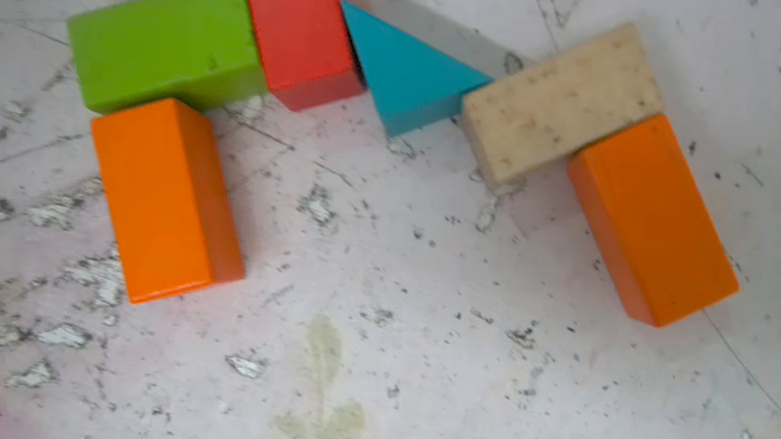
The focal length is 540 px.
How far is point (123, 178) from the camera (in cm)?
18.0
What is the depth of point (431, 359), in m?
0.207
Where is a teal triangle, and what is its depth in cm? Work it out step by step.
Position in the image: (418, 80)
Edges: (378, 113), (417, 40)
Span in the image = sqrt((417 - 378)**2 + (113 - 40)**2) = 83 px
Actual span ~ 2.6 cm
Depth = focal length * actual span / span in the image = 540 * 2.6 / 83 = 16.9 cm
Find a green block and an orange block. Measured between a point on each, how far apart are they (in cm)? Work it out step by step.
Green block: at (160, 47), depth ~ 18.0 cm
Orange block: at (654, 231), depth ~ 17.5 cm
Gap in the image plane ~ 17.1 cm
Depth gap = 18.0 - 17.5 = 0.5 cm
Total distance = sqrt(gap in the image plane**2 + depth gap**2) = sqrt(17.1**2 + 0.5**2) = 17.1 cm
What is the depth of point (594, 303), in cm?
20.5
